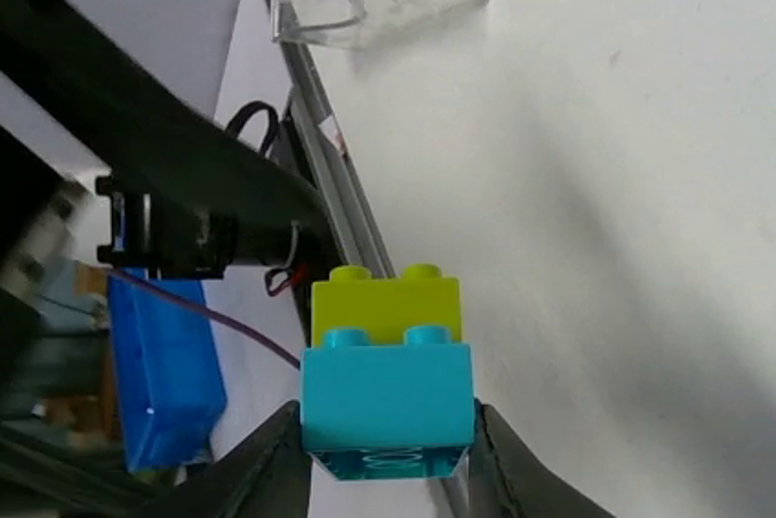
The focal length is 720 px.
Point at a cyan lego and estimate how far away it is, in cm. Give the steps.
Pixel: (388, 412)
Opposite edges: (302, 404), (472, 400)
Apparent size = √((472 - 302)² + (404 - 400)²) = 170 px
Physical size ≈ 3.1 cm
Distance from the camera = focal length · physical size / apparent size = 720 · 3.1 / 170 = 13.1 cm
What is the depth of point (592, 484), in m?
0.309
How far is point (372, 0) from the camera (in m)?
0.364
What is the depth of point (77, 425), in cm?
538.5
